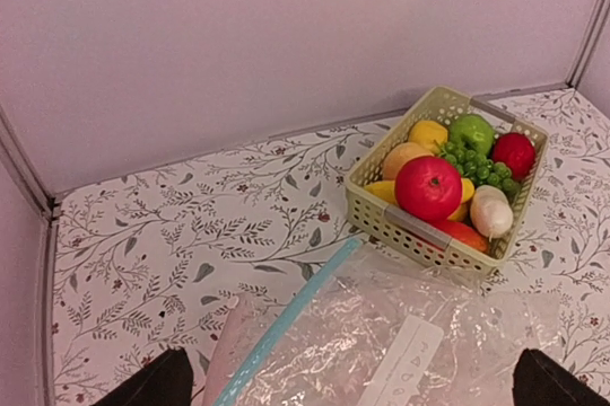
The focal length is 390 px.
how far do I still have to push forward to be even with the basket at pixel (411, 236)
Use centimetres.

30.8 centimetres

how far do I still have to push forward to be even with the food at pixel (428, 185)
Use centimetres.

29.6 centimetres

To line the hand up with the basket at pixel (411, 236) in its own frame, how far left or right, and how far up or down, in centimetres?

Right: 6.9 centimetres, then down: 16.0 centimetres

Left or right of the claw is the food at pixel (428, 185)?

Right

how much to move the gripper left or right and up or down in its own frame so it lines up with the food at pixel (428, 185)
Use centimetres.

Right: 8.0 centimetres, then down: 8.8 centimetres

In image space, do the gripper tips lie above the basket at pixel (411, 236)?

No

